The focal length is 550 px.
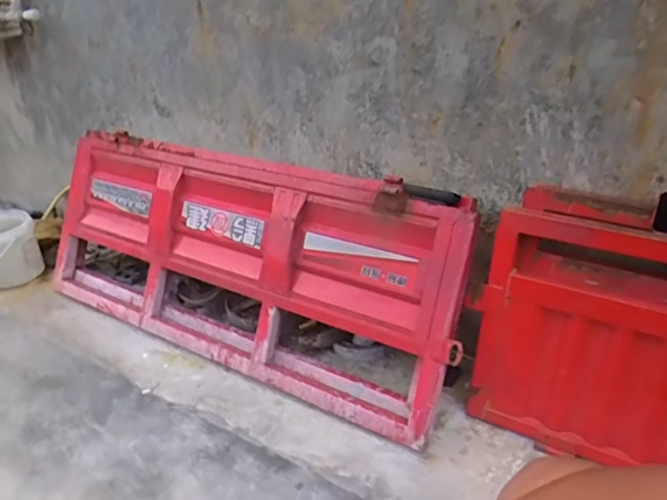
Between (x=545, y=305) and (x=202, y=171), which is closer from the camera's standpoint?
(x=545, y=305)

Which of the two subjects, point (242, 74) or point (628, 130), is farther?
point (242, 74)

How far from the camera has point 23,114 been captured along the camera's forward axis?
196.0cm

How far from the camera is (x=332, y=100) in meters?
1.259

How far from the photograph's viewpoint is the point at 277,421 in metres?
1.198

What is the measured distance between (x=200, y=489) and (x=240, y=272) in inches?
19.83

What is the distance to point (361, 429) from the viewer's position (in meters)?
1.154

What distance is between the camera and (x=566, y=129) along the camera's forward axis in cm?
103.5

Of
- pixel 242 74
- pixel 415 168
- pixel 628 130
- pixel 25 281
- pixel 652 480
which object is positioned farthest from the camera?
pixel 25 281

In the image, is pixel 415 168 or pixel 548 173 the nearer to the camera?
pixel 548 173

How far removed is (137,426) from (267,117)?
2.606 ft

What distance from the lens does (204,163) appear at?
144.9 cm

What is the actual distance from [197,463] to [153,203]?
0.734 m

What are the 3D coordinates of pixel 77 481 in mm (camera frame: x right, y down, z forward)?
(-513, 463, 1091)

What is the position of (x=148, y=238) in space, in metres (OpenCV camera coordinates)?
(-0.511, -0.033, 1.504)

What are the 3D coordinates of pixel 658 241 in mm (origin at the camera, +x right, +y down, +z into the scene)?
(547, -14, 918)

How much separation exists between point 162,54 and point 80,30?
0.303 metres

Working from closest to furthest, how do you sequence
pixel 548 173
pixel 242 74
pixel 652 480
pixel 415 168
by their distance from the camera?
pixel 652 480, pixel 548 173, pixel 415 168, pixel 242 74

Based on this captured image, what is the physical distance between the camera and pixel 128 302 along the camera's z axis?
1.587 m

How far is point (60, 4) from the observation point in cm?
157.7

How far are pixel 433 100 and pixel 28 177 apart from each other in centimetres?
171.2

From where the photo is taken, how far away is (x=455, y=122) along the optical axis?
1.134 m

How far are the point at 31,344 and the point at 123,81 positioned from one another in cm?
79.2
